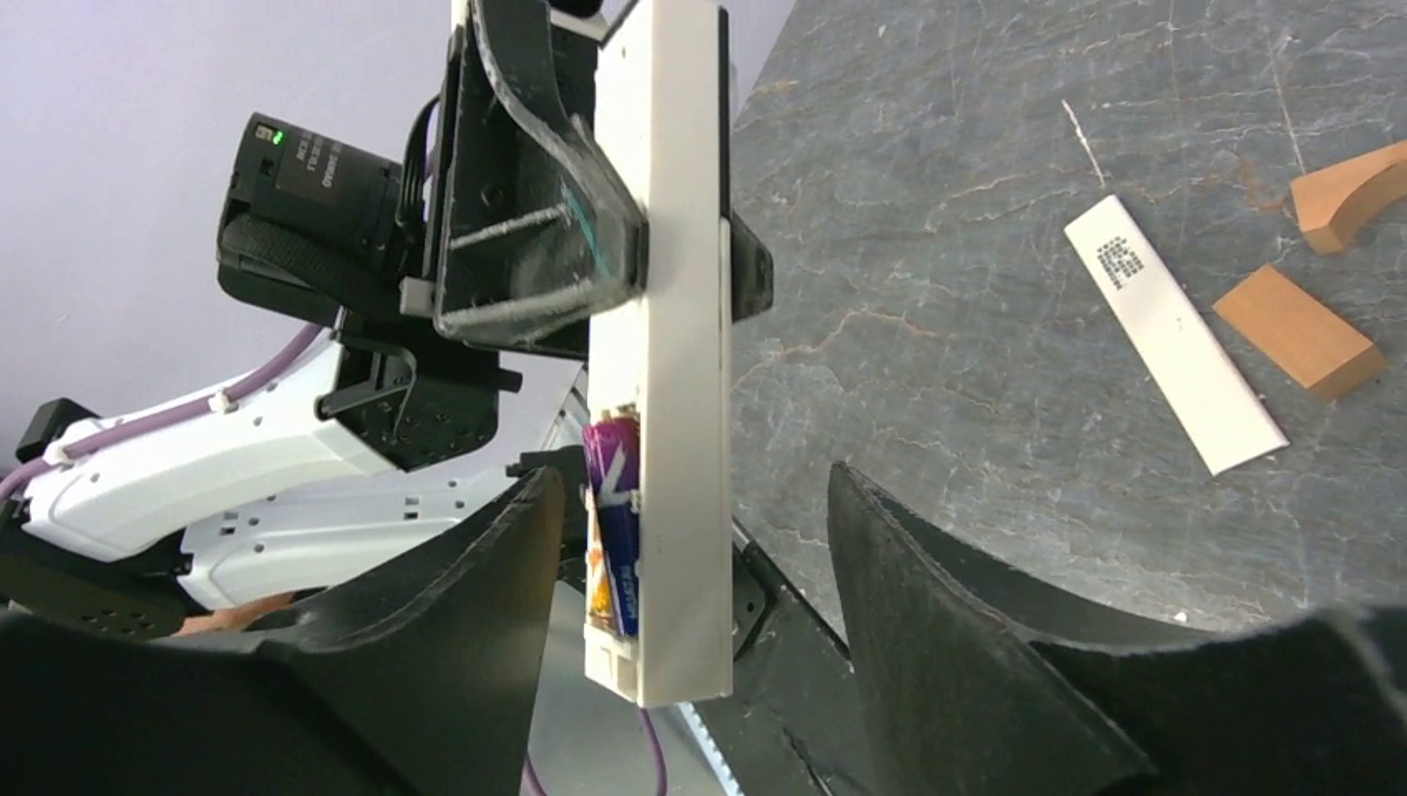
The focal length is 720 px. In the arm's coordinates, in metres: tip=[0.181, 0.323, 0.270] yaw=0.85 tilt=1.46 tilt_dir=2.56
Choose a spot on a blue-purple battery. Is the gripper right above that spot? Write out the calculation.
Blue-purple battery: at (613, 435)
Where the gripper would land: (693, 482)
Offset right in the picture ≈ -0.007 m
Offset up in the picture ≈ 0.008 m
Picture right, in the arm's axes = (cos(yaw), sin(yaw)) = (cos(0.85), sin(0.85)) = (0.660, 0.751)
Picture up, in the arm's axes = (-sin(yaw), cos(yaw)) = (-0.751, 0.660)
Move = offset right × picture right + offset up × picture up = -0.007 × (0.660, 0.751) + 0.008 × (-0.751, 0.660) = (-0.011, 0.000) m
Target = tip + move = (0.181, 0.323) + (-0.011, 0.000) = (0.170, 0.323) m
Length of the move = √((-0.011)² + 0.000²) = 0.011 m
Lined up (within 0.02 m)? 0.011 < 0.02, so yes
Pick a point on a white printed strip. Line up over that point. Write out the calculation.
White printed strip: at (1233, 431)
Where the gripper would land: (693, 482)
Offset right in the picture ≈ 0.045 m
Offset up in the picture ≈ 0.074 m
Picture right, in the arm's axes = (cos(yaw), sin(yaw)) = (cos(0.85), sin(0.85)) = (0.660, 0.751)
Picture up, in the arm's axes = (-sin(yaw), cos(yaw)) = (-0.751, 0.660)
Move = offset right × picture right + offset up × picture up = 0.045 × (0.660, 0.751) + 0.074 × (-0.751, 0.660) = (-0.026, 0.083) m
Target = tip + move = (0.181, 0.323) + (-0.026, 0.083) = (0.155, 0.406) m
Length of the move = √((-0.026)² + 0.083²) = 0.087 m
Lined up to begin with (within 0.02 m)? 0.087 ≥ 0.02, so no
